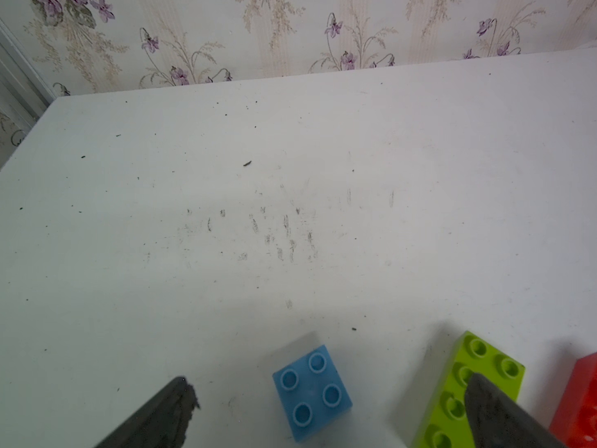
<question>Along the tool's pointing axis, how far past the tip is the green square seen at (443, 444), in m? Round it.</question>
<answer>0.01 m from the fingertips.</answer>
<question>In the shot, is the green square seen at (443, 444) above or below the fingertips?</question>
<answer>The green square seen at (443, 444) appears below the fingertips in the shot.</answer>
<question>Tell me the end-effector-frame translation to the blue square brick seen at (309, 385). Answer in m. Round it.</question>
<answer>You'd move 0.01 m to the left, 0.04 m down and 0.03 m forward.</answer>
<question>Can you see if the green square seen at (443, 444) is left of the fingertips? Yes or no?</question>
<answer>no</answer>
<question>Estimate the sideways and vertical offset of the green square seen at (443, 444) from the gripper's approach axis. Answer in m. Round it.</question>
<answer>Aligning the claw with the green square seen at (443, 444) in the gripper's own frame takes 0.05 m to the right and 0.05 m down.</answer>
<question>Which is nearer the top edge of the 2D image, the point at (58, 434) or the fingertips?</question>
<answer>The fingertips are closer to the top edge than the point at (58, 434).</answer>
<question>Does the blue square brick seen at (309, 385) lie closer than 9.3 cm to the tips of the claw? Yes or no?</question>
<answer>yes</answer>
